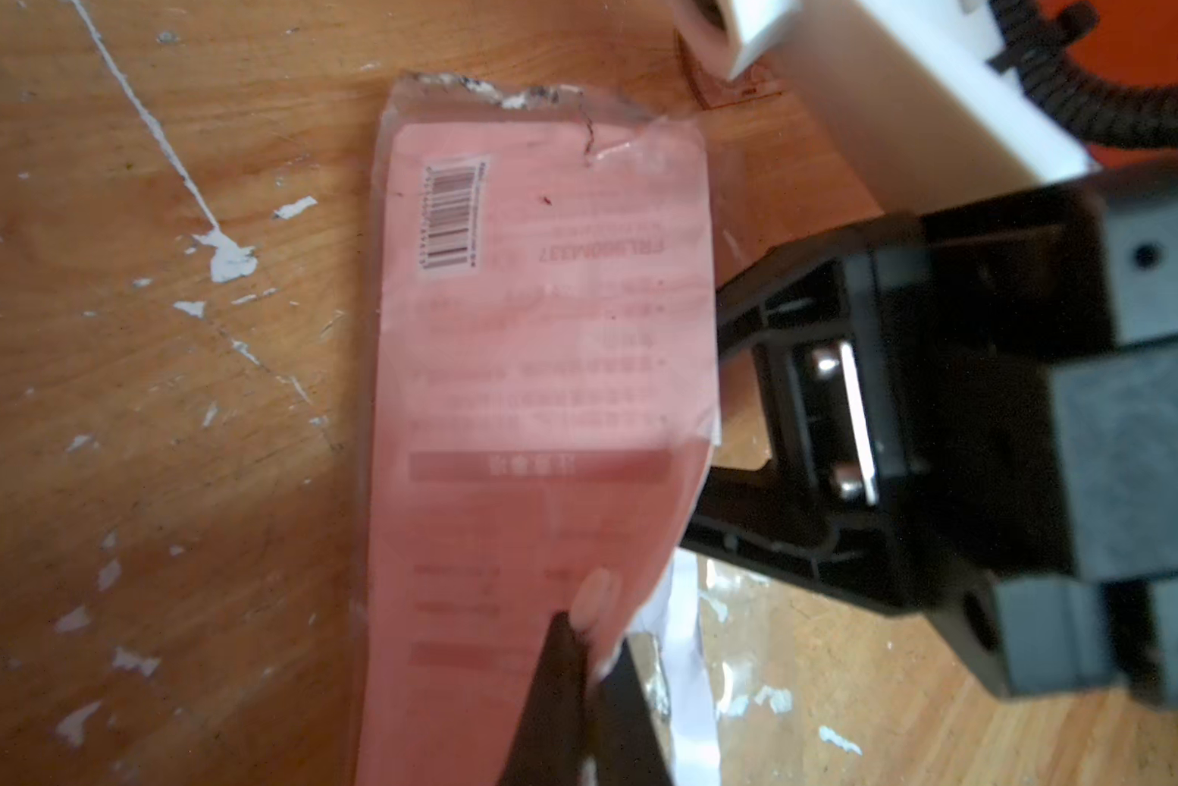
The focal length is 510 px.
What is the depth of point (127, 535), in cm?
10.4
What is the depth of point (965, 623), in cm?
9.8
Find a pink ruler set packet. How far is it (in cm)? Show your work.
Location: (547, 415)
Edge pixels: (369, 446), (710, 457)
Span in the image = √((710 - 369)² + (457 - 446)²) = 341 px
Physical span ≈ 8.1 cm
Depth = focal length · physical span / span in the image = 510 · 8.1 / 341 = 12.1 cm
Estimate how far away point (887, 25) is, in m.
0.095
